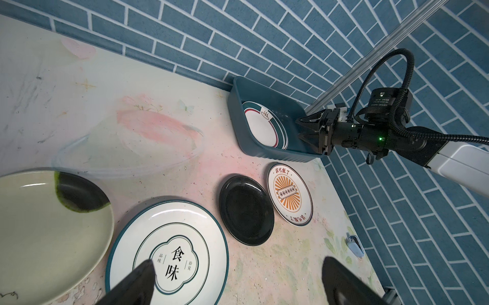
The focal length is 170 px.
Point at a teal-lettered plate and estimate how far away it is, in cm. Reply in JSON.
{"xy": [174, 234], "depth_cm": 29.7}
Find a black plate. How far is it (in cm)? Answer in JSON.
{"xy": [245, 202], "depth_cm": 40.4}
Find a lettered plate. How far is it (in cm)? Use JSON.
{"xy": [287, 188], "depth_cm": 52.4}
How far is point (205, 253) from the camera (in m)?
0.312
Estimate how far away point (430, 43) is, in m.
0.547
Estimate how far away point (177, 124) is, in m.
0.407
